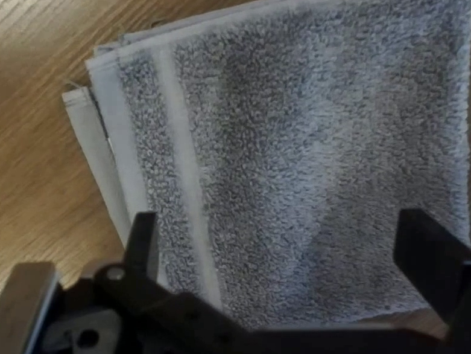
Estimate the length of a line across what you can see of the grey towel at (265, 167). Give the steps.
Physical span ≈ 17.6 cm
Endpoints: (124, 196), (466, 127)
Span in pixels = √((466 − 124)² + (196 − 127)²) = 349 px
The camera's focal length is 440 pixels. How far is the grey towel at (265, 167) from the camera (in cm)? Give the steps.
Distance from the camera = focal length × physical span ÷ span in pixels = 440 × 17.6 ÷ 349 = 22.2 cm
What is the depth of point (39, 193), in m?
0.245
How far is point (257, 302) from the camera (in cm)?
25.9
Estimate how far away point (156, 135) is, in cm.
22.0
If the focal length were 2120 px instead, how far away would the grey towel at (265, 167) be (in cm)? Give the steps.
Distance from the camera = focal length × physical span ÷ span in pixels = 2120 × 17.6 ÷ 349 = 106.9 cm
